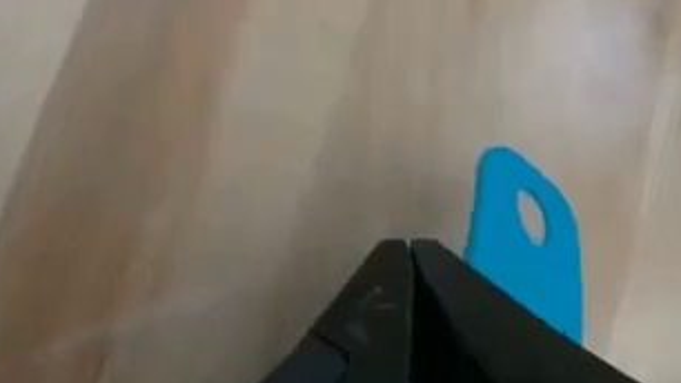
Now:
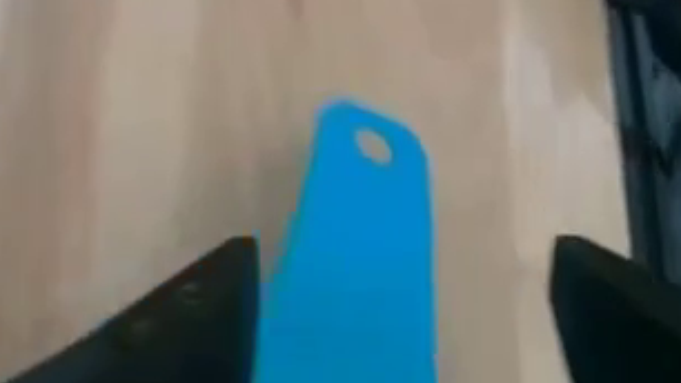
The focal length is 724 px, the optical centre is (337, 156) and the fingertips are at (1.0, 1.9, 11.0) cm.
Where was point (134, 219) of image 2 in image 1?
[243, 243]
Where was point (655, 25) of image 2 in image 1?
out of view
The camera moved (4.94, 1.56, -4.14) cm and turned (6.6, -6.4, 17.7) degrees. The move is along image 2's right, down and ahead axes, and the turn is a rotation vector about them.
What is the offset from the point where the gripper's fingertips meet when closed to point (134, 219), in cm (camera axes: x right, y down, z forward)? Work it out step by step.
Match in image 1: (243, 243)
Lens distortion: small
Corrected for the turn = (243, 243) rotated by (-6.6, 6.4, -17.7) degrees = (366, 340)
Shift in x = 366 - 134 = 232 px
Pixels from centre = 366 - 337 = 29 px
Depth = (focal length · move right - pixels from centre · move ahead) / shift = (724 · 4.94 - 29 · (-4.14)) / 232 = (3576.56 - (-120.06)) / 232 = 3696.62 / 232 = 15.9 cm
Right of the camera = (x - centre x) · depth / focal length = (134 - 337) · 15.9 / 724 = -4.5 cm
Down from the camera = (y - centre y) · depth / focal length = (219 - 156) · 15.9 / 724 = 1.4 cm
From the fingertips = (right, down, depth) - fingertips = (-4.5, 1.4, 15.9) - (1.0, 1.9, 11.0) = (-5.5, -0.5, 4.9) cm
If I closed now, would that point be between the fingertips? no
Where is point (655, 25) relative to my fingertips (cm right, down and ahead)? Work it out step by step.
Match in image 1: out of view, so can't triangulate
Depth ≈ 24.2 cm
Right of the camera = (x - centre x) · depth / focal length = (655 - 337) · 24.2 / 724 = 10.6 cm
Down from the camera = (y - centre y) · depth / focal length = (25 - 156) · 24.2 / 724 = -4.4 cm
From the fingertips = (right, down, depth) - fingertips = (10.6, -4.4, 24.2) - (1.0, 1.9, 11.0) = (9.6, -6.3, 13.2) cm
If I closed now, would that point be between the fingertips? no
